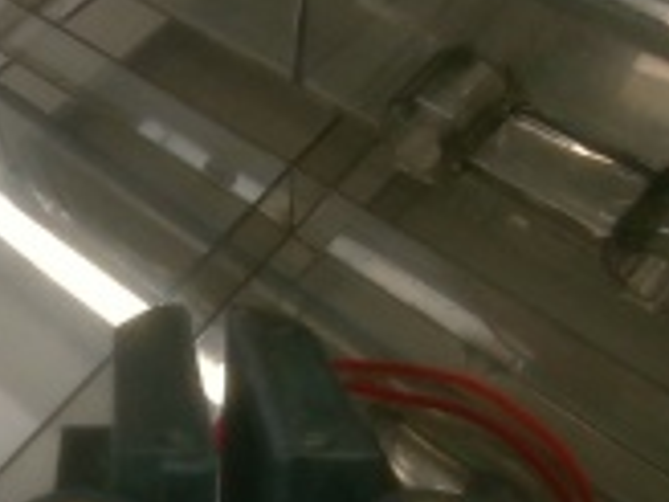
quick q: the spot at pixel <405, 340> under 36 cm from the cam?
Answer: yes
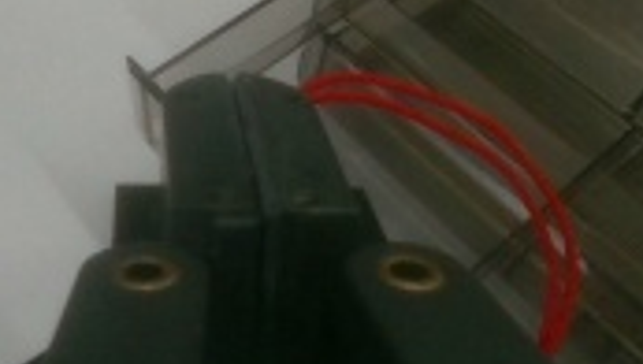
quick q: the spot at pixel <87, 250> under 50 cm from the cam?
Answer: yes
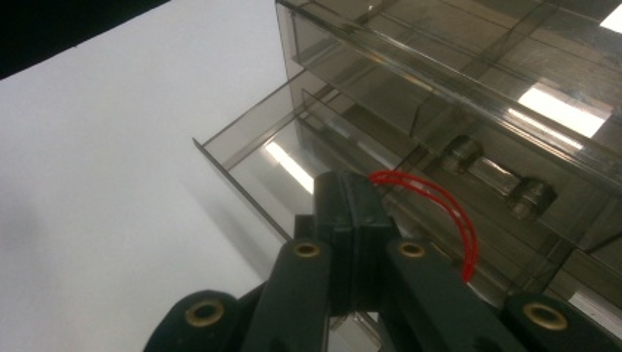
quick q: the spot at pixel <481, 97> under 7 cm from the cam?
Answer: no
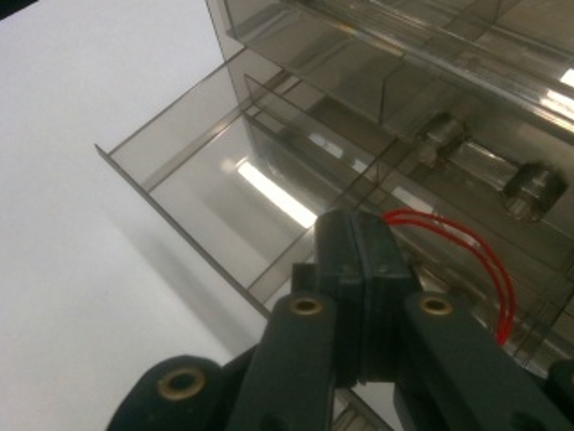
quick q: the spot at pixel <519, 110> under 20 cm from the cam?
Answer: yes
